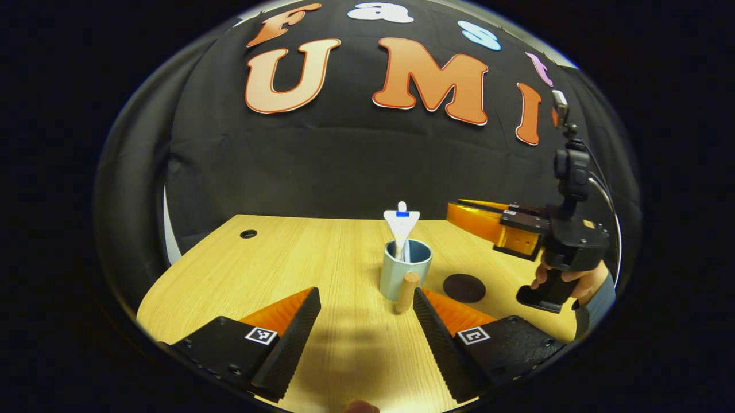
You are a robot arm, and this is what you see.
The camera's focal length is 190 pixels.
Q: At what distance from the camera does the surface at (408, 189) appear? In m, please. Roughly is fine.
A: It's roughly 0.60 meters from the lens.
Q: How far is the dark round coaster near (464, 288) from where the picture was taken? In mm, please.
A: Roughly 313 millimeters.
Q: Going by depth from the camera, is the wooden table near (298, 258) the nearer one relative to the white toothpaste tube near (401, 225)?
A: No
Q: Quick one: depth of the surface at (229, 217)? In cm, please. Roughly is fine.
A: Depth: 59 centimeters.
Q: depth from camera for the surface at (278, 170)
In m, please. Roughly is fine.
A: The depth is 0.53 meters.
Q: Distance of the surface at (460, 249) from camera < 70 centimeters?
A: Yes
